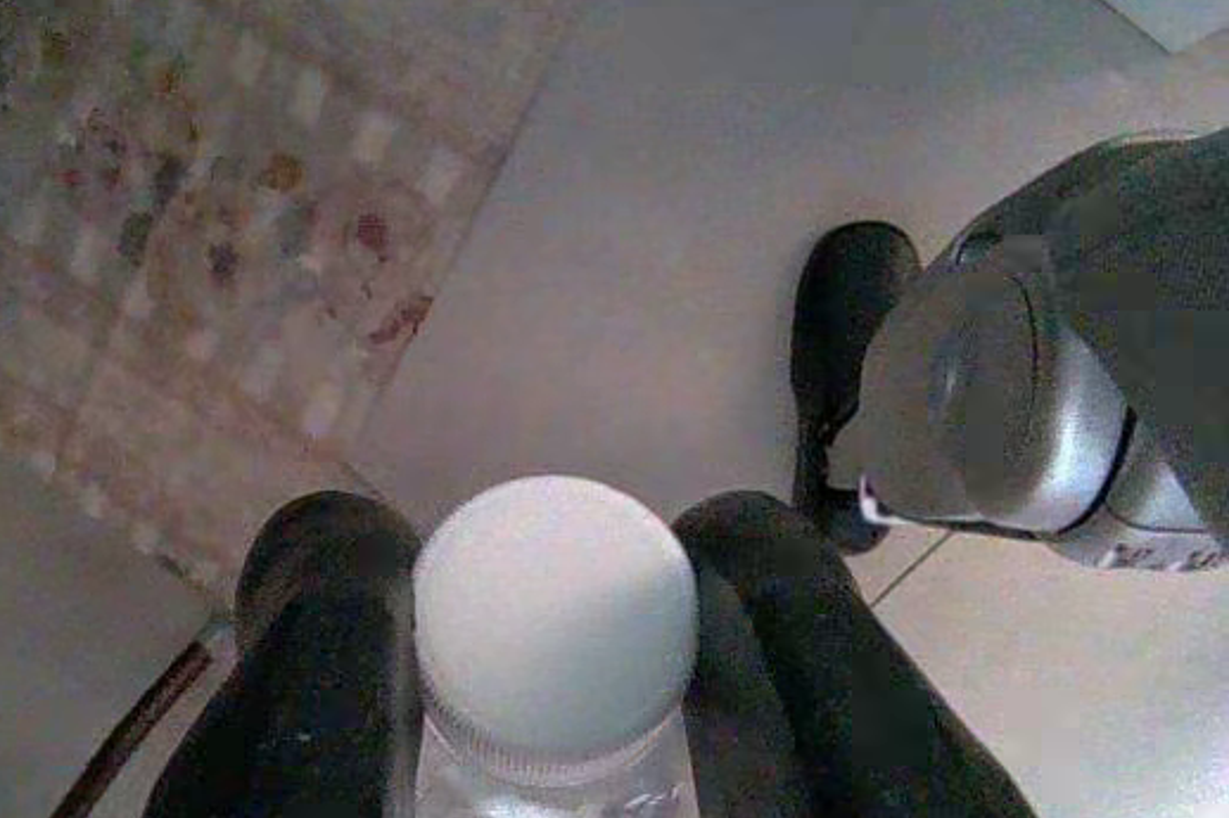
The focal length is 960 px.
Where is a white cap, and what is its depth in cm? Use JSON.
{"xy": [553, 584], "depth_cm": 8.4}
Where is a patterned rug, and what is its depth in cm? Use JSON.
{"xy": [217, 162], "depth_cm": 66.7}
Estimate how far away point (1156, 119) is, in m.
0.513
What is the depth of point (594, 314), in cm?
61.7
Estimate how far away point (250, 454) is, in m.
0.704
